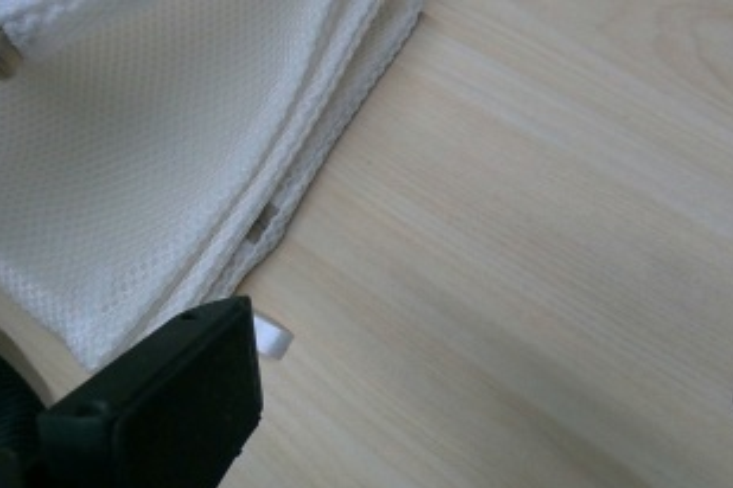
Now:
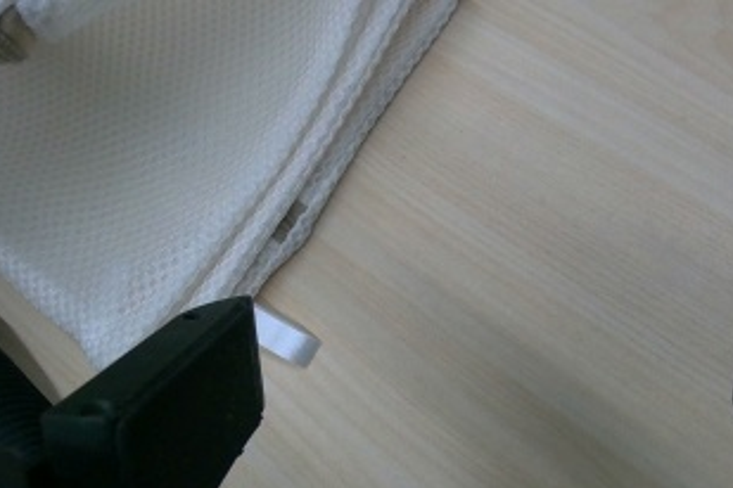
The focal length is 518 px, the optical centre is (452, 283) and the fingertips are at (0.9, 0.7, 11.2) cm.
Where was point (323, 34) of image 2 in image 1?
[290, 51]
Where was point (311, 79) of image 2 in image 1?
[280, 91]
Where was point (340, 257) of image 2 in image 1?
[311, 255]
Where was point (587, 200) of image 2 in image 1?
[538, 195]
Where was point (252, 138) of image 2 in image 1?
[227, 147]
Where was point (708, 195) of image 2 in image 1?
[650, 187]
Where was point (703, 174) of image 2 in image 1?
[645, 167]
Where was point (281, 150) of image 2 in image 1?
[252, 157]
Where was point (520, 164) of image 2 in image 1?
[477, 164]
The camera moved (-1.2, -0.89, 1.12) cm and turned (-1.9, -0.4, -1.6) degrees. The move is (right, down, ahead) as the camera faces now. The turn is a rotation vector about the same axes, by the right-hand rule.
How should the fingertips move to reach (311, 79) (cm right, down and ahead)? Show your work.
Same point in image 1: (280, 91)
Lens distortion: small, but there's too little parallax to triangulate reliably
Depth ≈ 19.2 cm
Right of the camera = (x - centre x) * depth / focal length = (311 - 452) * 19.2 / 518 = -5.2 cm
Down from the camera = (y - centre y) * depth / focal length = (79 - 283) * 19.2 / 518 = -7.6 cm
From the fingertips = (right, down, depth) - fingertips = (-5.2, -7.6, 19.2) - (0.9, 0.7, 11.2) = (-6.1, -8.3, 8.0) cm
Between the fingers? no
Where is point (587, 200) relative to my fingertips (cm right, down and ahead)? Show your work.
Same point in image 1: (538, 195)
Lens distortion: small
Without the rotation = (538, 195) rotated by (1.9, 0.4, 1.6) degrees = (545, 180)
Parallax in x = 545 - 587 = -42 px
Pixels from centre = 545 - 452 = 93 px
Depth = (focal length * move right - pixels from centre * move ahead) / parallax = (518 * (-1.2) - 93 * 1.12) / (-42) = (-621.6 - 104.16) / (-42) = -725.76 / (-42) = 17.3 cm
Right of the camera = (x - centre x) * depth / focal length = (587 - 452) * 17.3 / 518 = 4.5 cm
Down from the camera = (y - centre y) * depth / focal length = (200 - 283) * 17.3 / 518 = -2.8 cm
From the fingertips = (right, down, depth) - fingertips = (4.5, -2.8, 17.3) - (0.9, 0.7, 11.2) = (3.6, -3.5, 6.1) cm
Between the fingers? no
